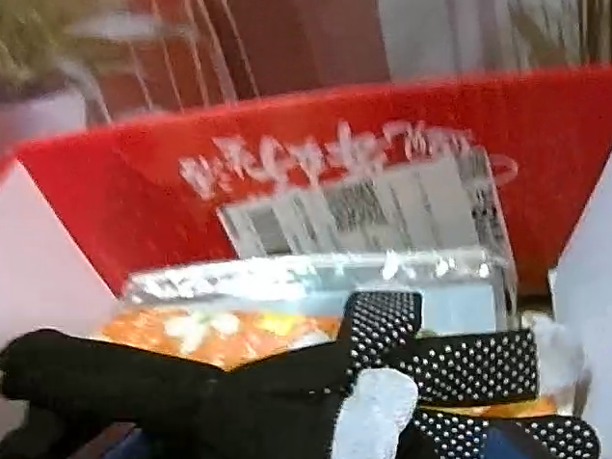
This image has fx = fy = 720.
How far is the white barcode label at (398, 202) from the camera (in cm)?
33.8
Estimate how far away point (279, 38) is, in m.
0.525
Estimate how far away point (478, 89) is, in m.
0.290
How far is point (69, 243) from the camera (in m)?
0.372
